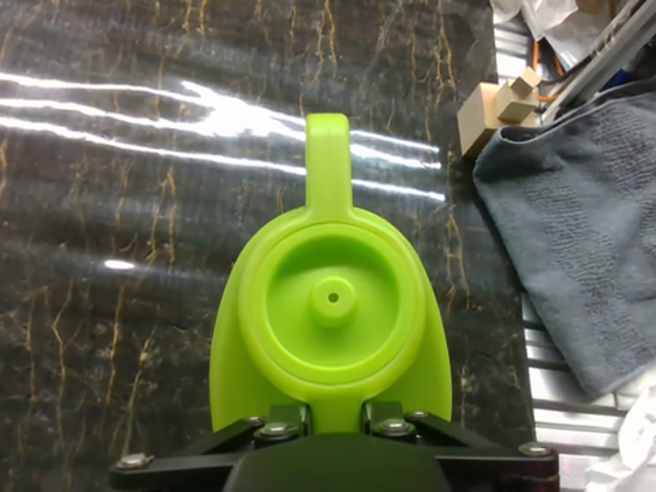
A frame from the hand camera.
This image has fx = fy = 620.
Please tell me the depth of the spot at pixel (x=455, y=340) as seen from the camera.
around 607 millimetres
Is the spot at pixel (x=580, y=381) at less than 300 millimetres from the camera? True or false?
false
Please report the distance between the lens and the spot at pixel (x=392, y=97).
around 710 millimetres
What depth does the camera see the spot at pixel (x=637, y=231) at?
around 684 millimetres
Determine whether the spot at pixel (x=71, y=309) is positioned farther from the camera than the spot at pixel (x=293, y=58). True or false?
false
Range to the spot at pixel (x=543, y=328)?
around 636 millimetres
How distant is the spot at pixel (x=580, y=381) from the spot at pixel (x=293, y=58)?
around 458 millimetres
